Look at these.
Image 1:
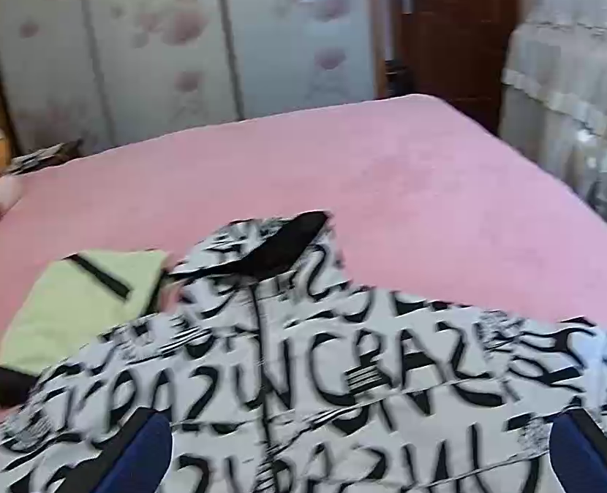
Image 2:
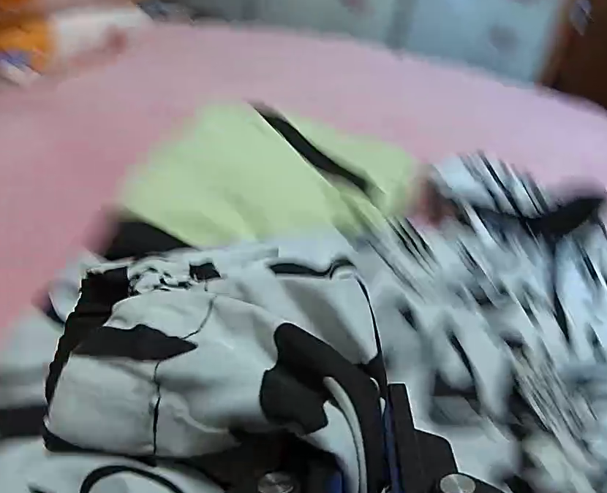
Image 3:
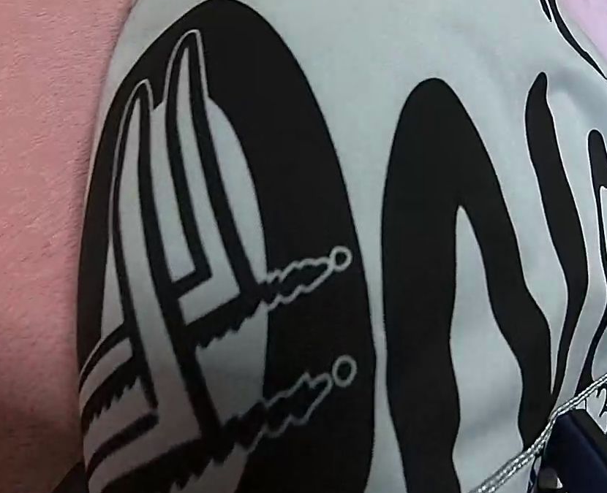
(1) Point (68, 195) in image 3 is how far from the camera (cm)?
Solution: The camera's distance to point (68, 195) in image 3 comes out to 10.6 cm.
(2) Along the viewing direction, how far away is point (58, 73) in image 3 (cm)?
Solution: Point (58, 73) in image 3 lies at roughly 11.0 cm from the camera.
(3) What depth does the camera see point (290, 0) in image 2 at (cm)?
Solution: Measured from the camera, point (290, 0) in image 2 is 182.7 cm away.
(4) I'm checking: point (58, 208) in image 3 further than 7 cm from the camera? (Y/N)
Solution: Y
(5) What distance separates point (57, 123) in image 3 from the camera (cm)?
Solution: The distance between the lens and point (57, 123) in image 3 is 10.8 cm.
